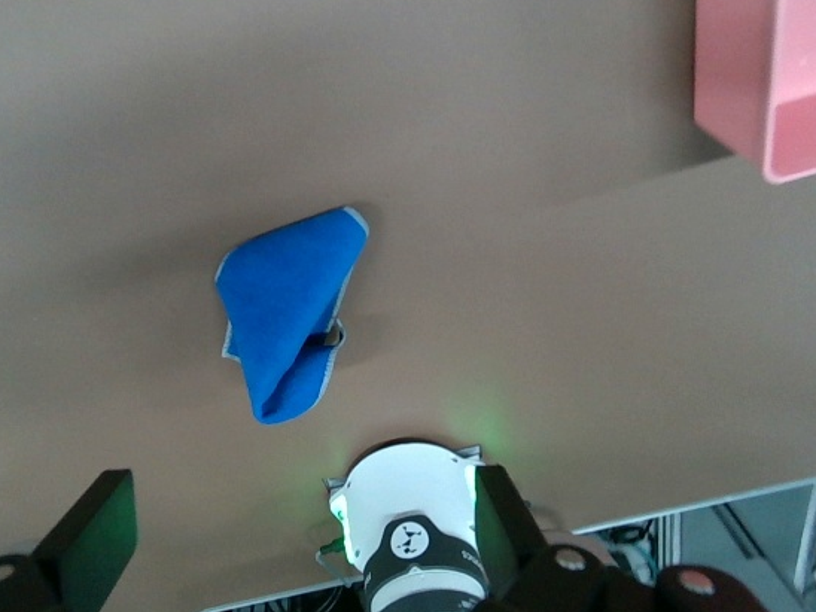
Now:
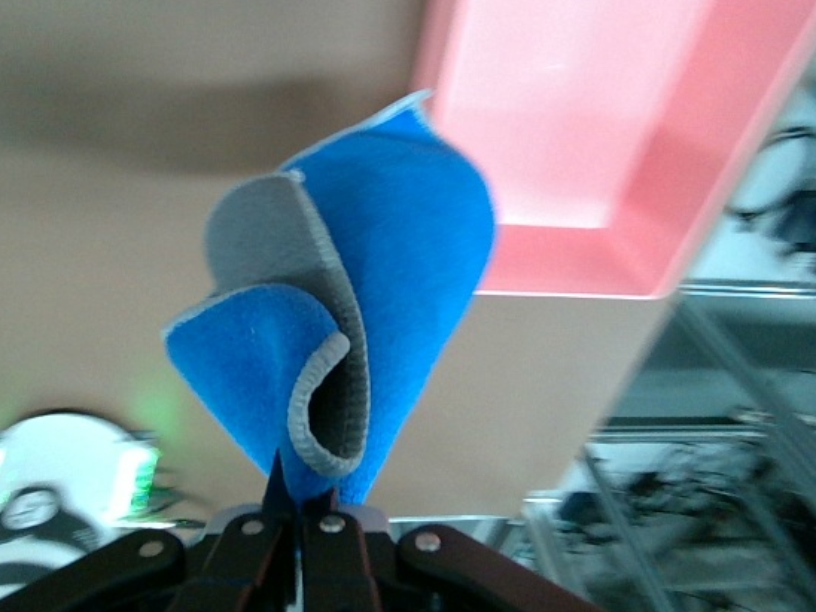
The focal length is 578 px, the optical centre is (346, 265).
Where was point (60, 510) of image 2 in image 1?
[437, 534]
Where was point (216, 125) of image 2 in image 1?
[491, 96]
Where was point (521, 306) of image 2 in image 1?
out of view
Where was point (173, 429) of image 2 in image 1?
[497, 438]
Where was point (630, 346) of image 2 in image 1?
out of view
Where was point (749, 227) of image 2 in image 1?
out of view
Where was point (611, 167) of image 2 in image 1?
out of view
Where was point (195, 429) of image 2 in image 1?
[520, 432]
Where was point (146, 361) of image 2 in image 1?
[461, 370]
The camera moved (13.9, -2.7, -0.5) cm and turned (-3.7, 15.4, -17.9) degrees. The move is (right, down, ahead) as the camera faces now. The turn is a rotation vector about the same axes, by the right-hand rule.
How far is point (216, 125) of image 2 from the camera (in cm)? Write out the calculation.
Match in image 1: (491, 96)
Lens distortion: small
Corrected for the turn = (491, 96) rotated by (3.7, -15.4, 17.9) degrees = (385, 91)
Disparity in x = 385 − 216 = 169 px
Pixels from centre = 385 − 346 = 39 px
Depth = (focal length × move right − pixels from centre × move ahead) ÷ disparity = (578 × 13.9 − 39 × (-0.5)) ÷ 169 = (8034.2 − (-19.5)) ÷ 169 = 8053.7 ÷ 169 = 47.7 cm
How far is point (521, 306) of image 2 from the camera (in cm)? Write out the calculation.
Match in image 1: out of view, so can't triangulate
Depth by eye ≈ 63.3 cm
